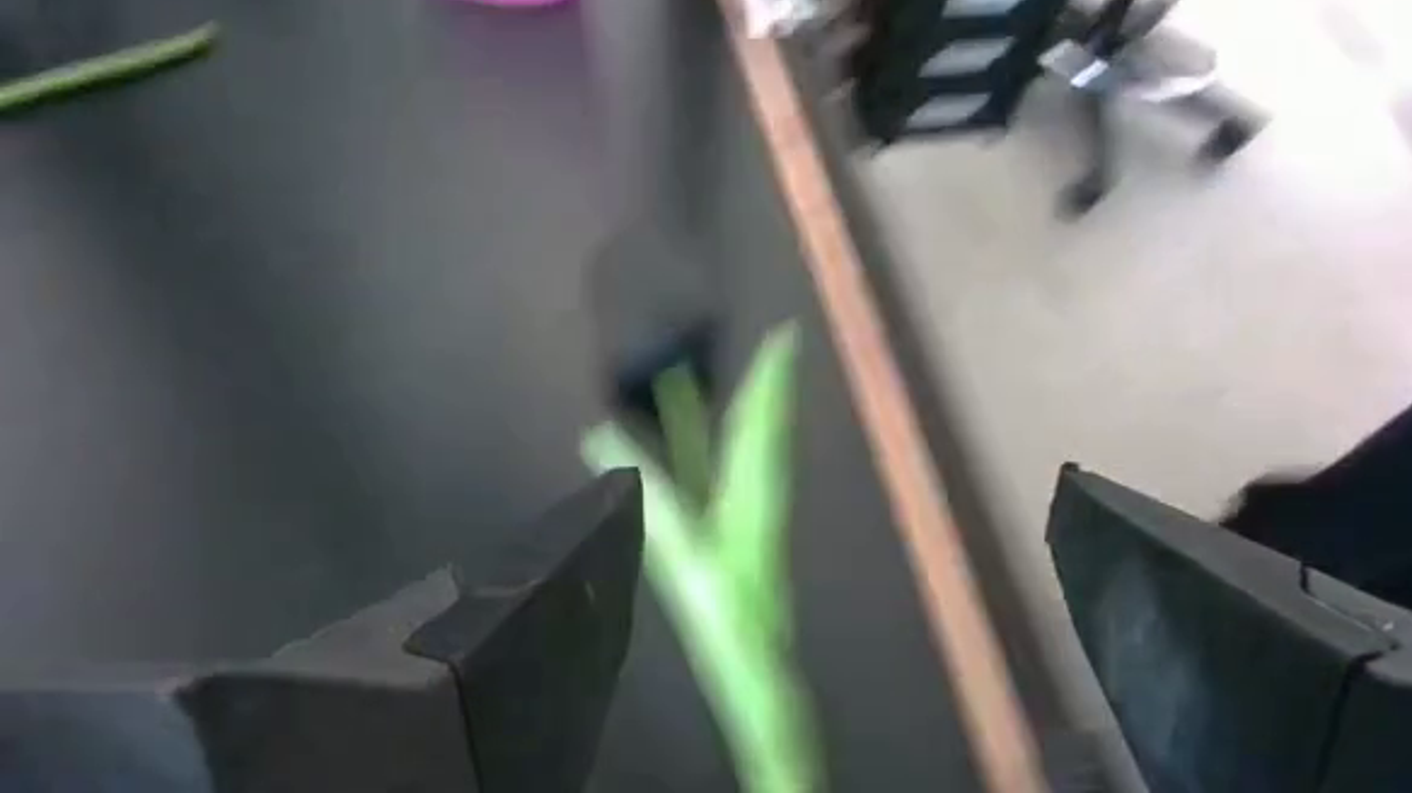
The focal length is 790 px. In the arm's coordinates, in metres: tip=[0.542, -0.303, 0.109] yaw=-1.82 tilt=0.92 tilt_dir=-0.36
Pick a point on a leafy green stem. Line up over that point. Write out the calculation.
Leafy green stem: pixel (724, 564)
Where the gripper would land: (764, 660)
Error right in the picture ≈ -0.011 m
Error up in the picture ≈ 0.024 m
Picture right, in the arm's axes = (cos(yaw), sin(yaw)) = (cos(-1.82), sin(-1.82)) = (-0.247, -0.969)
Picture up, in the arm's axes = (-sin(yaw), cos(yaw)) = (0.969, -0.247)
Move = error right × picture right + error up × picture up = -0.011 × (-0.247, -0.969) + 0.024 × (0.969, -0.247) = (0.026, 0.005) m
Goal = tip + move = (0.542, -0.303) + (0.026, 0.005) = (0.568, -0.298) m
Length of the move = √(0.026² + 0.005²) = 0.026 m
Lined up before moving (within 0.02 m)? 0.026 ≥ 0.02, so no
